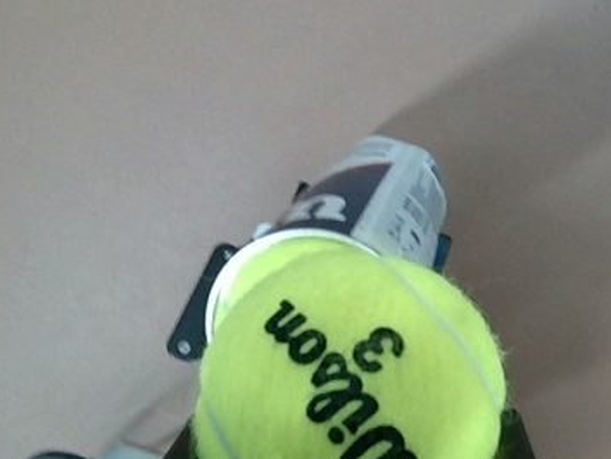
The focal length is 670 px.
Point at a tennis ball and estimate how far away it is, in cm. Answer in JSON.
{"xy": [354, 390], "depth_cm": 12.9}
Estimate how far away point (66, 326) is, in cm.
48.1
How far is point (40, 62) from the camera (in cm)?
43.4
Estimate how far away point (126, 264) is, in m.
0.463
